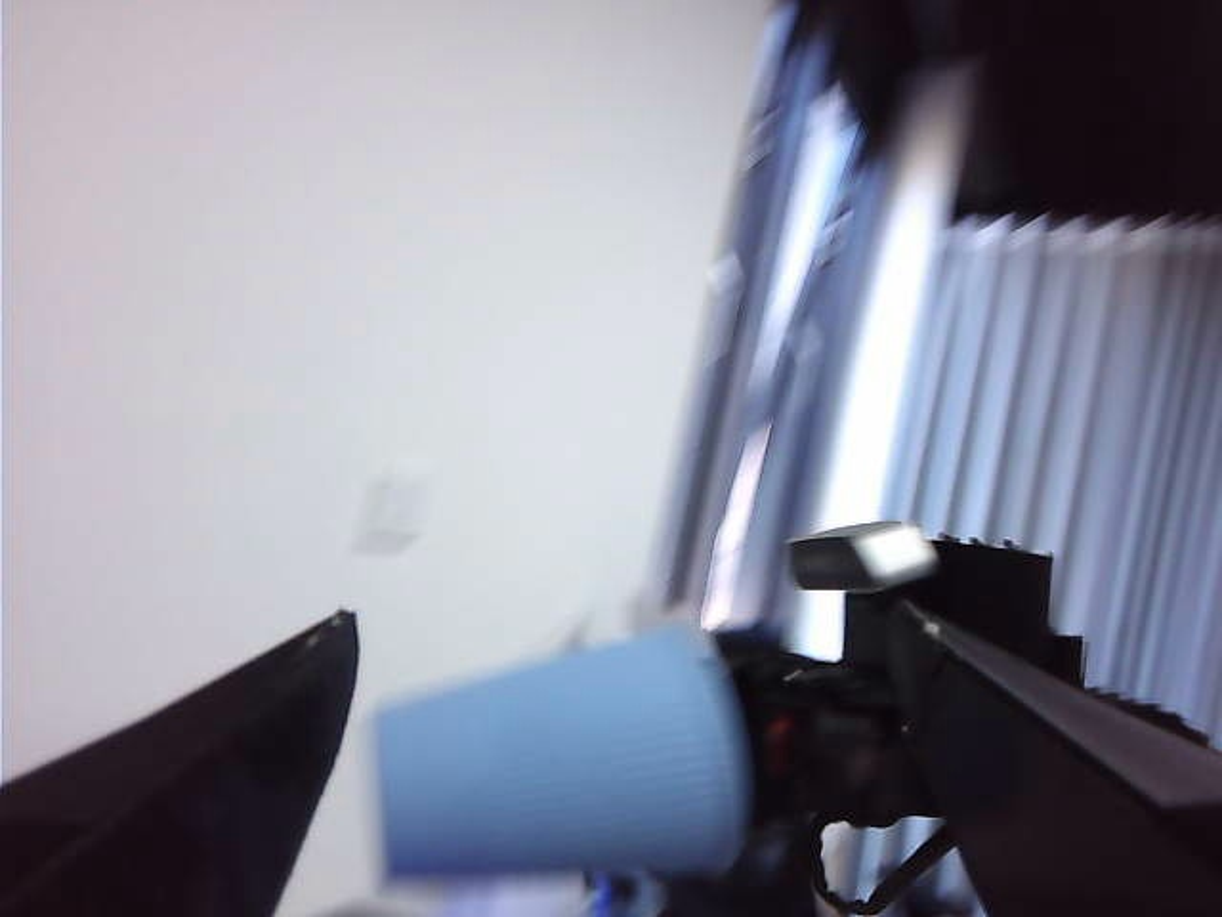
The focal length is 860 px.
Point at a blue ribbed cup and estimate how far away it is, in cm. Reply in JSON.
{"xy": [596, 759], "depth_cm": 28.8}
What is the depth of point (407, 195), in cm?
102.1
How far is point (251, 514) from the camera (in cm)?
89.7
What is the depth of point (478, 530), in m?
1.19
